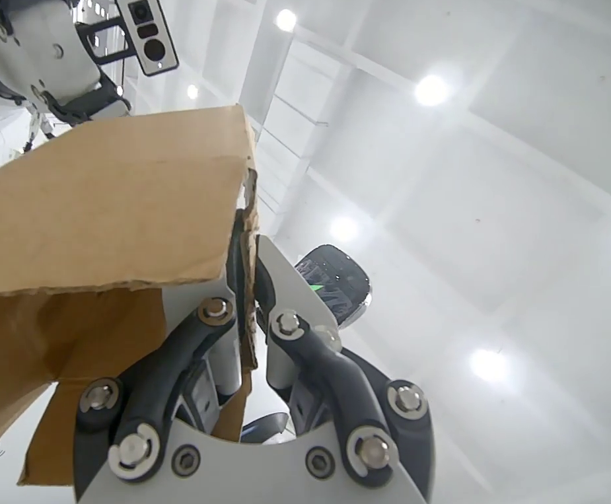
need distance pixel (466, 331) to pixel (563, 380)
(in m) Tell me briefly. About 1.14 meters, straight-line.
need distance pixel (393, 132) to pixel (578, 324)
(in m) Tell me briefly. About 3.08 meters, straight-line.
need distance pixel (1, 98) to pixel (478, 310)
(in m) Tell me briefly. About 4.86 meters, straight-line.
